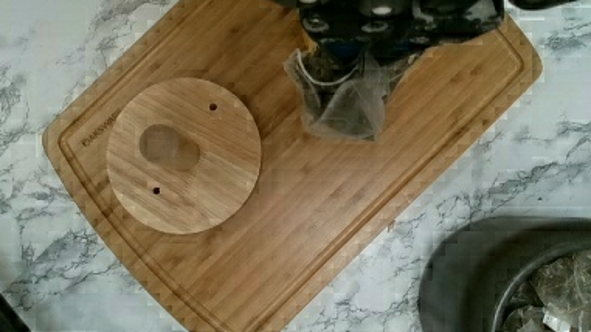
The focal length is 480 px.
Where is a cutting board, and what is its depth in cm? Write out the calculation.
Pixel: (235, 276)
Edge pixels: (181, 2), (392, 221)
Apparent size = sqrt((392 - 181)^2 + (221 - 2)^2) = 304 px
Physical size: about 29.5 cm
Depth = focal length * physical size / apparent size = 480 * 29.5 / 304 = 46.6 cm
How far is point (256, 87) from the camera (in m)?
0.459
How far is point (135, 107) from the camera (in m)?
0.443
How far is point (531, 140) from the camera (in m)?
0.446
